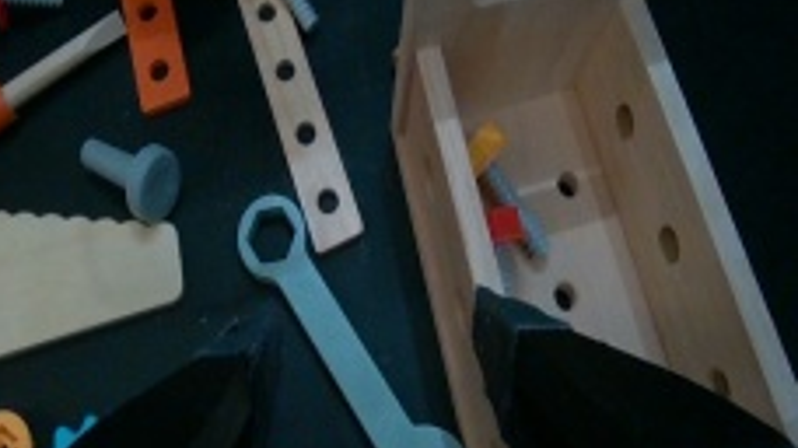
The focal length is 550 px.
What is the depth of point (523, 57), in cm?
27.5
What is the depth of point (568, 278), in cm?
27.8
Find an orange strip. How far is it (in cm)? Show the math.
Location: (159, 61)
Opposite edges: (128, 23), (172, 14)
Size in pixels = √((172 − 128)² + (23 − 14)²) = 45 px
Real size ≈ 2.6 cm
Depth = focal length × real size ÷ size in pixels = 550 × 2.6 ÷ 45 = 31.8 cm
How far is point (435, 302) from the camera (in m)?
0.268
